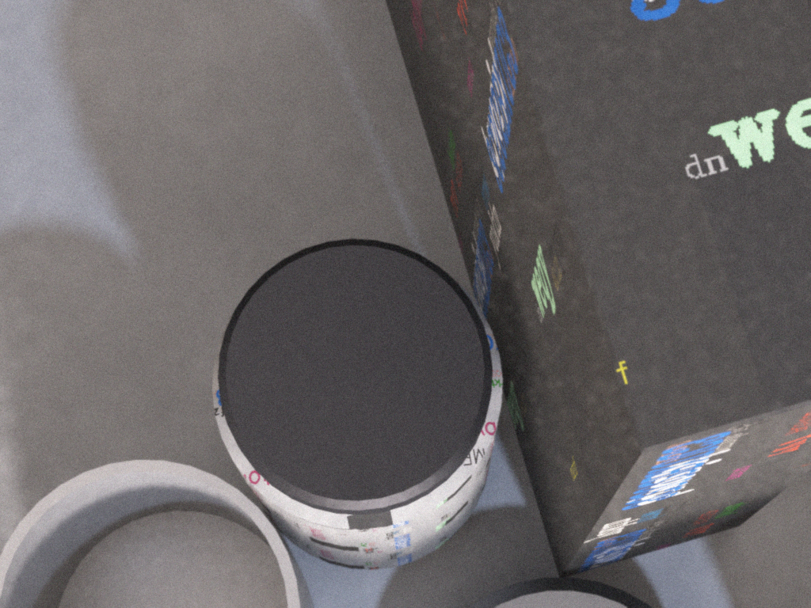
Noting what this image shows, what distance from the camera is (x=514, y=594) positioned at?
0.72 metres

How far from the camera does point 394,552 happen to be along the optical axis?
2.304ft

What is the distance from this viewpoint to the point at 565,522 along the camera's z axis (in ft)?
2.21

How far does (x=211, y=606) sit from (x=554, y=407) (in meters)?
0.18

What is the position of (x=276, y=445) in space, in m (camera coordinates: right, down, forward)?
(-0.030, 0.033, 0.611)

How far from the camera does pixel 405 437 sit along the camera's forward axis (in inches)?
24.07

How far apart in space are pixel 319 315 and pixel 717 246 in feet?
0.55

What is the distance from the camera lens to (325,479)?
2.001ft

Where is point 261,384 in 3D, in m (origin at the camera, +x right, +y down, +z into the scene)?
(-0.034, 0.019, 0.614)

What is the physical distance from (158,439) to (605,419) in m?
0.28

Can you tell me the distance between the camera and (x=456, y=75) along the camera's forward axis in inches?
24.22

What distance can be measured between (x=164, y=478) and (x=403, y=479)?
8.7cm

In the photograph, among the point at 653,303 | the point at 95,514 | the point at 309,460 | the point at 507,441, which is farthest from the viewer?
the point at 507,441

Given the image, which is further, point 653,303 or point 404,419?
point 404,419

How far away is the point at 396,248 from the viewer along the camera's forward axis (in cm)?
62.0

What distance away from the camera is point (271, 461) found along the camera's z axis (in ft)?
2.00

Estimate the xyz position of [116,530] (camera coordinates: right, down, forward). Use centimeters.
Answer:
(-8.3, 6.5, 75.4)

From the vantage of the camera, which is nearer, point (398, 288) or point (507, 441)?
point (398, 288)

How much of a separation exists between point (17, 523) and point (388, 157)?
153 mm

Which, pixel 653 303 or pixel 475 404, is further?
pixel 475 404

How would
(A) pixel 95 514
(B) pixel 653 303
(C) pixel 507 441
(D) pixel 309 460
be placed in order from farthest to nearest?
(C) pixel 507 441 → (A) pixel 95 514 → (D) pixel 309 460 → (B) pixel 653 303

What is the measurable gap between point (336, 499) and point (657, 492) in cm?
8.8

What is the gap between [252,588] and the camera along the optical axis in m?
0.75
